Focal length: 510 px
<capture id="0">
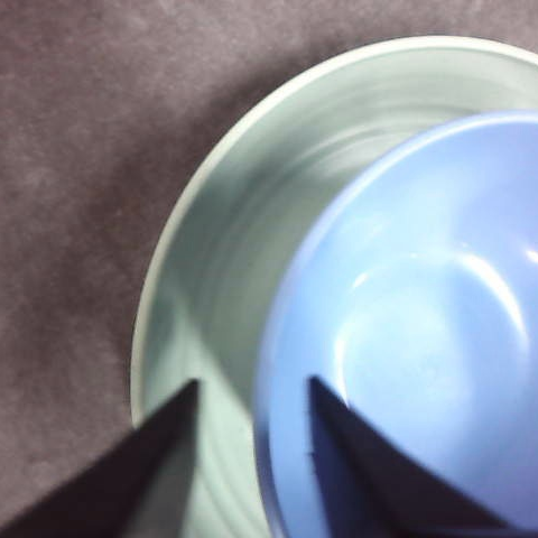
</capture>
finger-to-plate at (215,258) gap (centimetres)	5
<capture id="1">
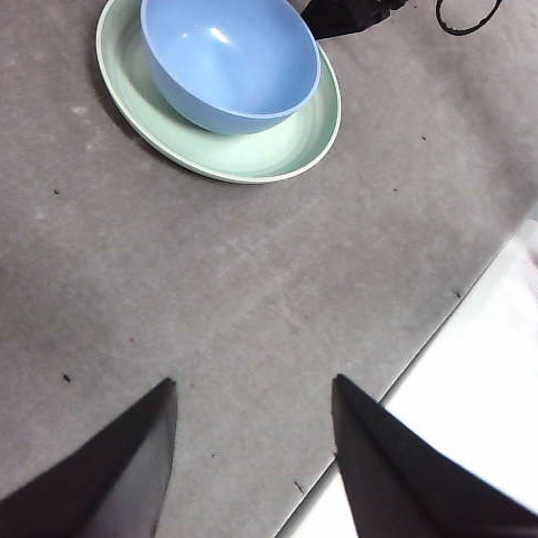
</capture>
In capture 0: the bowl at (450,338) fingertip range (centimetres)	7
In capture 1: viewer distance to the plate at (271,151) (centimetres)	42
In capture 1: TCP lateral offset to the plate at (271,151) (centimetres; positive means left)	-1
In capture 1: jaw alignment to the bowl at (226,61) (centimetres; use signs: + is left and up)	(3, 8)
